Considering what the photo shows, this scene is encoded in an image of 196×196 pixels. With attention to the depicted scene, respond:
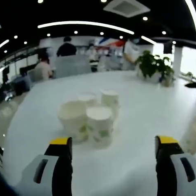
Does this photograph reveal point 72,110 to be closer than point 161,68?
Yes

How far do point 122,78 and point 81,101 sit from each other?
65.7 centimetres

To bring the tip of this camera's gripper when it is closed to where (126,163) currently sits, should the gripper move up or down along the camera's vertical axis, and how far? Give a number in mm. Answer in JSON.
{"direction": "down", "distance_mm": 78}

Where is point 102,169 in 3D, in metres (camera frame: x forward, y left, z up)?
(0.126, -0.002, -0.136)

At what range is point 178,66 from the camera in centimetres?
298.5

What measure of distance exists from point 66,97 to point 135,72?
3.417ft

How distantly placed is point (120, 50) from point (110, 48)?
684 mm

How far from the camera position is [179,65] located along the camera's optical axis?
2928mm

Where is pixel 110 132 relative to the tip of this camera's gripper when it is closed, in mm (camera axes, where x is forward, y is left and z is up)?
(51, -10, -19)

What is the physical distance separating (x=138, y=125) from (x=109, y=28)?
566.6 cm

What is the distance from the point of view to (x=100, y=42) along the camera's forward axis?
447.7 cm

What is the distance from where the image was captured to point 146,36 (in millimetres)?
3532

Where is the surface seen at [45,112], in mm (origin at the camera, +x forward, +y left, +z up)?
(311, 224, -57)

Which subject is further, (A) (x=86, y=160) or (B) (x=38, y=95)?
(B) (x=38, y=95)

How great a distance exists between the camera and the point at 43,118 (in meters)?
0.28

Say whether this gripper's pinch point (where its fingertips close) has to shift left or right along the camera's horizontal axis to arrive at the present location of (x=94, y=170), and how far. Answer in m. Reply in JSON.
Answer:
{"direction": "left", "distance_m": 0.030}

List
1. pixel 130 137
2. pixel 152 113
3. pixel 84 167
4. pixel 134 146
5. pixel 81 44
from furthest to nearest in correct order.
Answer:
pixel 81 44 > pixel 152 113 > pixel 130 137 > pixel 134 146 > pixel 84 167

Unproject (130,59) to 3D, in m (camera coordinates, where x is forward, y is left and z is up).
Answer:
(1.293, -0.527, 0.668)

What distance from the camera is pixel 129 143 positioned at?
17.7 cm

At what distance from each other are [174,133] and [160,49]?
19.690 ft

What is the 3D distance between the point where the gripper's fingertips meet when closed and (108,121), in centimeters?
3.6

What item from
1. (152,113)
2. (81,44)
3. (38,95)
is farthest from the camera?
(81,44)

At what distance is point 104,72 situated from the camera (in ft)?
3.46

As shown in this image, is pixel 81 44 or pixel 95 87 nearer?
pixel 95 87

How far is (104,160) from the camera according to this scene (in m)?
0.14

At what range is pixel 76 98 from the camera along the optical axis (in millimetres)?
416

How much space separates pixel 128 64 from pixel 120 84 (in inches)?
38.73
